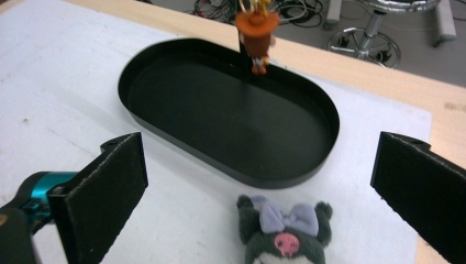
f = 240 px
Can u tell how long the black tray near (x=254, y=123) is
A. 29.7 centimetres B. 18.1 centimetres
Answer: A. 29.7 centimetres
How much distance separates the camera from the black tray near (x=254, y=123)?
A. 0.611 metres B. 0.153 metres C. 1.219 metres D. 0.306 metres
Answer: D. 0.306 metres
